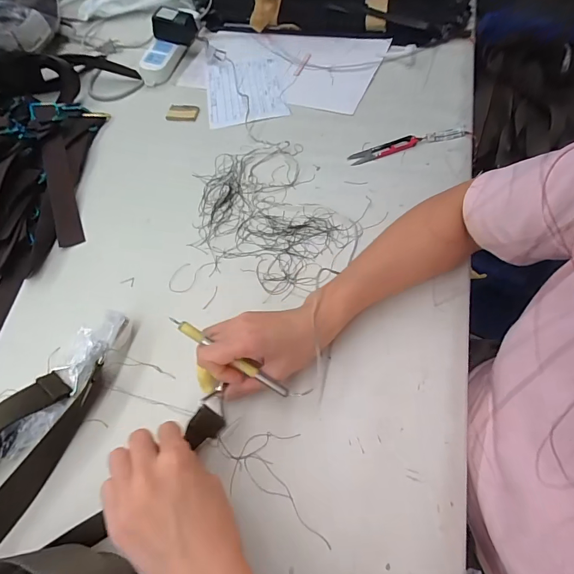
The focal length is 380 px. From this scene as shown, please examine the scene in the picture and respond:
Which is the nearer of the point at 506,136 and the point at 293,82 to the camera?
the point at 293,82

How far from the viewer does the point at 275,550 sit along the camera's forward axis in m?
0.327

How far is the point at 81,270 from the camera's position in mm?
518

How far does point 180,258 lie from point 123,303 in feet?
0.304

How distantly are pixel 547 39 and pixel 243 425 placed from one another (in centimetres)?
138.6

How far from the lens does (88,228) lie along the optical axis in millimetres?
563

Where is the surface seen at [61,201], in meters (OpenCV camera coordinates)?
(-0.342, -0.130, 0.583)

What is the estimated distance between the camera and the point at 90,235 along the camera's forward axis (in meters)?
0.555

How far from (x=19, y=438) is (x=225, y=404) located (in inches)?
8.34

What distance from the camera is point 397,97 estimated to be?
2.287 ft

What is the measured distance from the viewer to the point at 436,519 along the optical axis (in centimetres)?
32.7

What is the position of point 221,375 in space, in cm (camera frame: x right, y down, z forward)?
(-6.3, 8.4, 36.7)

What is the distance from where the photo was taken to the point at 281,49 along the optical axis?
79.0 cm

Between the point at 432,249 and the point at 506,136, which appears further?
the point at 506,136

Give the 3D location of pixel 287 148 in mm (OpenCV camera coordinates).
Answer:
(0, -220, 610)

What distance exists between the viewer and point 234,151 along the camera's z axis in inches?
24.55

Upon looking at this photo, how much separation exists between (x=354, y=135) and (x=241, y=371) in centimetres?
45.2

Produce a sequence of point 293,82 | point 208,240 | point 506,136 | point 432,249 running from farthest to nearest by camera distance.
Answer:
point 506,136, point 293,82, point 208,240, point 432,249

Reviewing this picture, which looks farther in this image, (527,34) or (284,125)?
(527,34)

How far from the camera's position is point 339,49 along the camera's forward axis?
2.584ft

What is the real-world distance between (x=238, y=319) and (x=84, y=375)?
193mm

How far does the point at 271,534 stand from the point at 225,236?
351 mm

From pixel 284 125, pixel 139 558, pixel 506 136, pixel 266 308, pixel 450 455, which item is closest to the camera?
pixel 139 558
